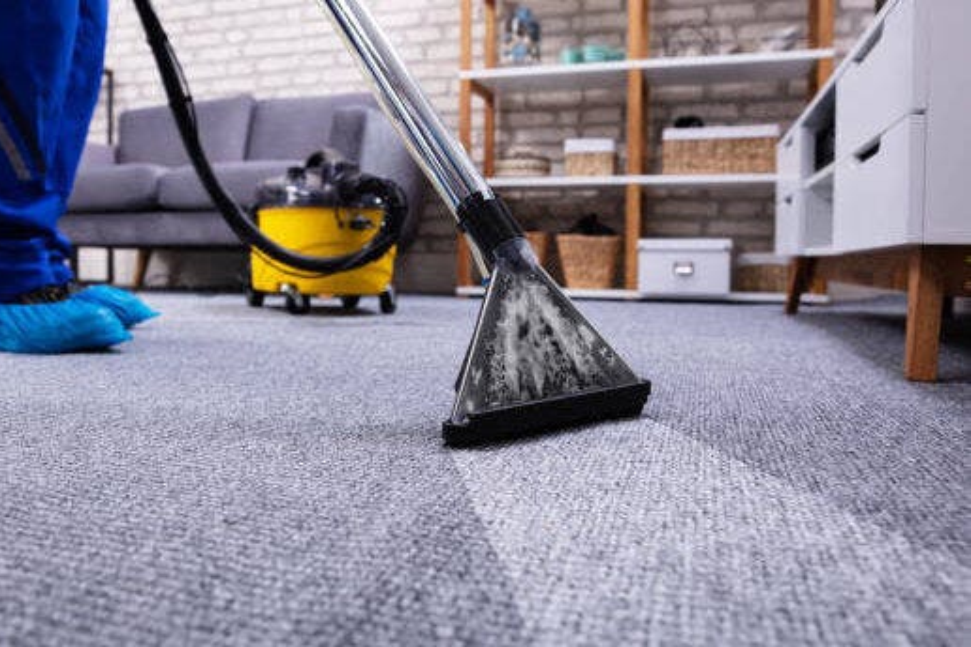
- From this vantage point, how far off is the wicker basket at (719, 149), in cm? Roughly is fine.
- 357 cm
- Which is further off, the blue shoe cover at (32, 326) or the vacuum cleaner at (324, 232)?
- the vacuum cleaner
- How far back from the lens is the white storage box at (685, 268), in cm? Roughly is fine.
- 351 cm
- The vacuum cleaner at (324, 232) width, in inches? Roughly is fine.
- 16 in
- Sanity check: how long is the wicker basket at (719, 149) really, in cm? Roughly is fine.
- 34 cm
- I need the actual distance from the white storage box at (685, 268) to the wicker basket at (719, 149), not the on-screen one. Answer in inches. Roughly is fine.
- 15 in
